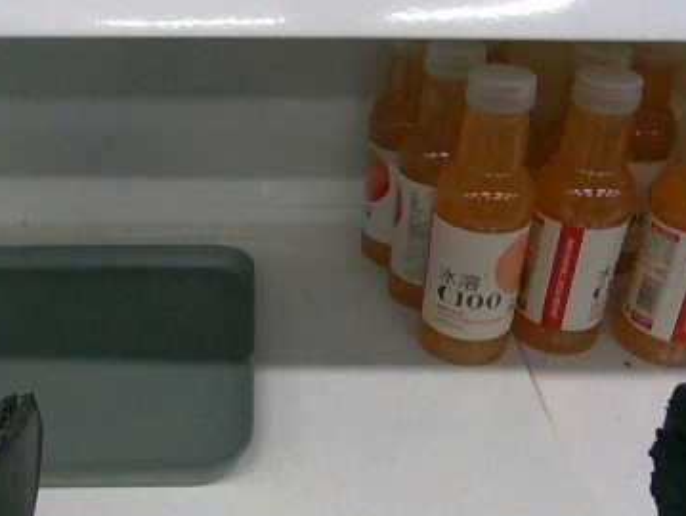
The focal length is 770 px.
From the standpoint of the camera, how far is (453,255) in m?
0.505

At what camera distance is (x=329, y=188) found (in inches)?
27.09

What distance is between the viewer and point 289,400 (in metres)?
0.499

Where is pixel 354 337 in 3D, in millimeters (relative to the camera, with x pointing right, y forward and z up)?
(8, 563, -58)

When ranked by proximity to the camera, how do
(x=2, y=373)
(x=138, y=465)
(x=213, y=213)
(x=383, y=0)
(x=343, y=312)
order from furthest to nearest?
1. (x=213, y=213)
2. (x=343, y=312)
3. (x=2, y=373)
4. (x=138, y=465)
5. (x=383, y=0)

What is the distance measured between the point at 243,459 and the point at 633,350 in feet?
0.952

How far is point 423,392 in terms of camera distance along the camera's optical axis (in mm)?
514

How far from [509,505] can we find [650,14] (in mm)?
270

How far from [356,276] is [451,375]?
0.136m

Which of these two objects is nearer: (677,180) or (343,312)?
(677,180)

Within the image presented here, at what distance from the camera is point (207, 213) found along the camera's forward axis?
2.274 feet

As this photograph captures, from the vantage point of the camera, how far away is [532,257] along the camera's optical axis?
1.744 feet

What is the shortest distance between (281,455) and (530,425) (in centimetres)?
15.8

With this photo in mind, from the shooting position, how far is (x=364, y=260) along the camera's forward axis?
0.652 m

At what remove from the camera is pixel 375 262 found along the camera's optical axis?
0.650 meters

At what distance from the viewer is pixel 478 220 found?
0.488m

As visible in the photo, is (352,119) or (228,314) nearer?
(228,314)

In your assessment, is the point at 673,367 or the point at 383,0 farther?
the point at 673,367

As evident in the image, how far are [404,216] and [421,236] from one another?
20mm

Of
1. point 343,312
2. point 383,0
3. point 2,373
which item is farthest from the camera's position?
point 343,312

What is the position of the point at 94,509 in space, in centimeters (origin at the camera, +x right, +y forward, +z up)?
(-13.6, 41.0, -13.8)

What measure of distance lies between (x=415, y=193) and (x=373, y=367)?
12.6 centimetres

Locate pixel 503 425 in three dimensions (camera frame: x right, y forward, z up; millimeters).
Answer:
(99, 492, -105)
